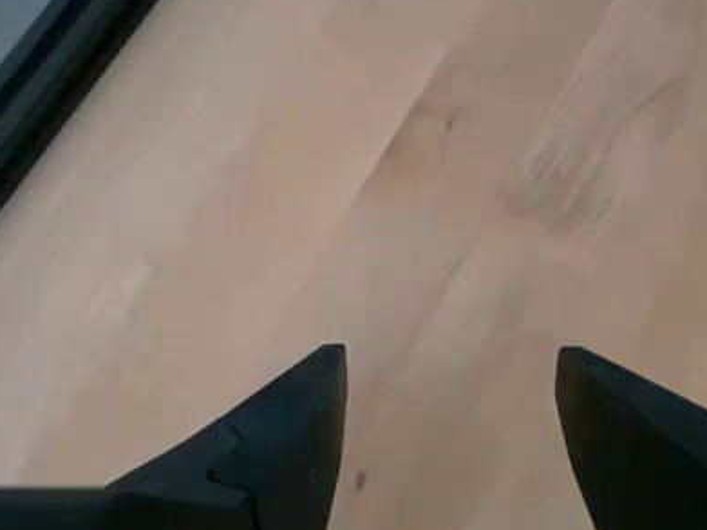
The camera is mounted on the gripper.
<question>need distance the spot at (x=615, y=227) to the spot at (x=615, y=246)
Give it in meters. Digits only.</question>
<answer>0.008</answer>
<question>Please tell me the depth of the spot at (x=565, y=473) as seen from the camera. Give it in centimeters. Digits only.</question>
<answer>19.8</answer>
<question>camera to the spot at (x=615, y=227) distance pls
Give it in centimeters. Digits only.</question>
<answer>21.5</answer>
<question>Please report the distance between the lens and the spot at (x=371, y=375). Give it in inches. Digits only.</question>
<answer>8.2</answer>
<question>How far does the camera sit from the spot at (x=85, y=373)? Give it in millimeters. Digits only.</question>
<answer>214</answer>
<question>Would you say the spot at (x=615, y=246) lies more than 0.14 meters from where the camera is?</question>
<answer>yes</answer>
